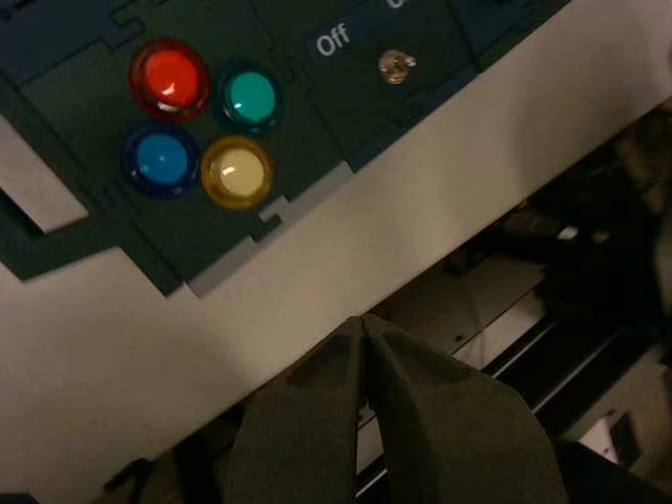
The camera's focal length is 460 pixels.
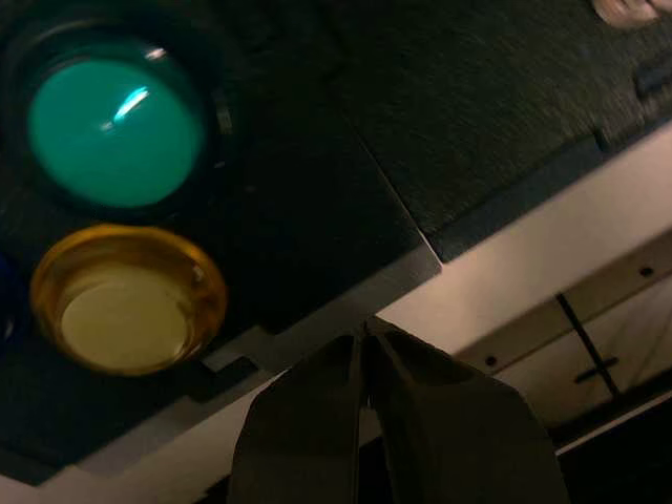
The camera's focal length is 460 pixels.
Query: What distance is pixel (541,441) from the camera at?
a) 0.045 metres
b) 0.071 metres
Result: b) 0.071 metres
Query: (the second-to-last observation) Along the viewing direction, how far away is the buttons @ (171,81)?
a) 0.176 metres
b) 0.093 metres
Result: a) 0.176 metres
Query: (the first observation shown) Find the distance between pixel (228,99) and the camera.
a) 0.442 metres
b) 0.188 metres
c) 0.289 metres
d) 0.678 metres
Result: b) 0.188 metres
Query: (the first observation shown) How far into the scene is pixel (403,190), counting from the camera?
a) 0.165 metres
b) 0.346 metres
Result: b) 0.346 metres
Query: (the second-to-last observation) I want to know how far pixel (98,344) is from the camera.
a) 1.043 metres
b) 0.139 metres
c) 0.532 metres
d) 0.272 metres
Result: d) 0.272 metres
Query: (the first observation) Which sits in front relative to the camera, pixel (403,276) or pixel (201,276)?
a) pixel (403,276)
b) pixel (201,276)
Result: b) pixel (201,276)
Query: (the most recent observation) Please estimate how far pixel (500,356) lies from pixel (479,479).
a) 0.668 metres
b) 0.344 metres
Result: b) 0.344 metres
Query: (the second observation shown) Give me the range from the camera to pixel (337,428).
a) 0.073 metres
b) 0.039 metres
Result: a) 0.073 metres
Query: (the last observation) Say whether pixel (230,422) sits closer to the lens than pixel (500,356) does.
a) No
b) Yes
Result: b) Yes
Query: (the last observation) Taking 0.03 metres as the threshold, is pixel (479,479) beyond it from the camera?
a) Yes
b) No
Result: a) Yes
